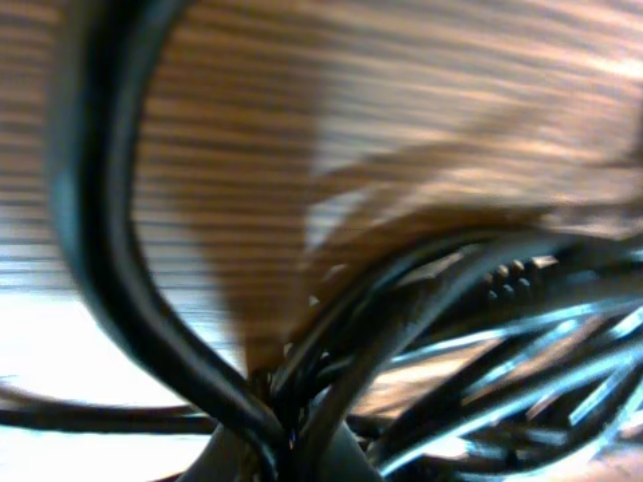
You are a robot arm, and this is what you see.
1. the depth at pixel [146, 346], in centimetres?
7.4 centimetres
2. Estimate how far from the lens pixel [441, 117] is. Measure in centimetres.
6.2 centimetres
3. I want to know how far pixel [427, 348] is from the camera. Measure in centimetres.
9.1 centimetres
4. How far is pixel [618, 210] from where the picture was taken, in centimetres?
9.0 centimetres
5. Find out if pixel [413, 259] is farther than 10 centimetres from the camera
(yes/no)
no
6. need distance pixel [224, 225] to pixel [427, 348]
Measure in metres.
0.051 metres
